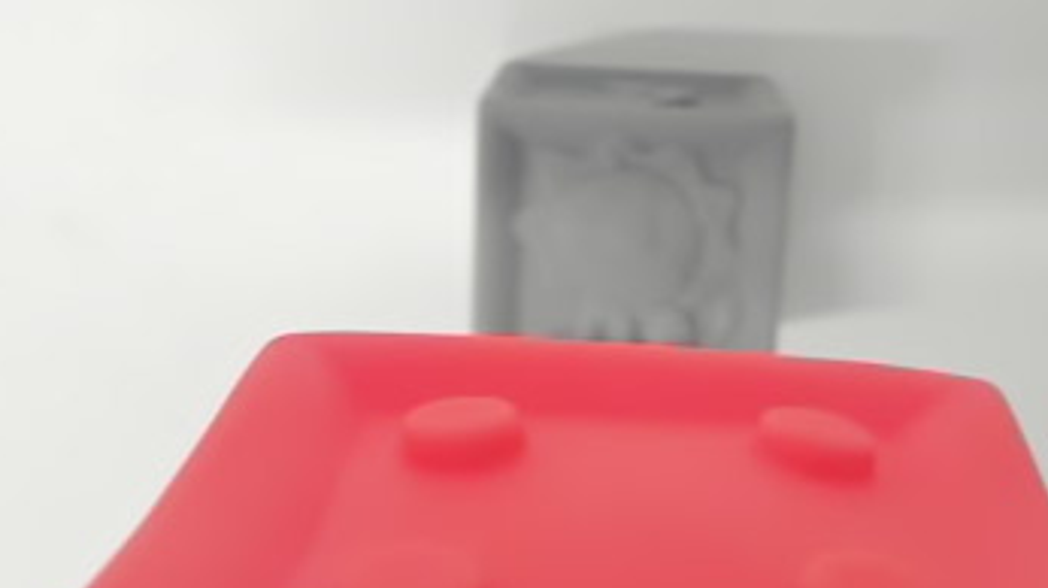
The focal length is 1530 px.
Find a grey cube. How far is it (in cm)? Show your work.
Pixel: (628, 183)
Endpoints: (480, 195), (782, 214)
Size in pixels = √((782 - 480)² + (214 - 195)²) = 303 px
Real size ≈ 5.3 cm
Depth = focal length · real size / size in pixels = 1530 · 5.3 / 303 = 26.8 cm
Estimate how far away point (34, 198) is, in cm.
31.9
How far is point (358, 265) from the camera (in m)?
0.323
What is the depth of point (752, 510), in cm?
8.5
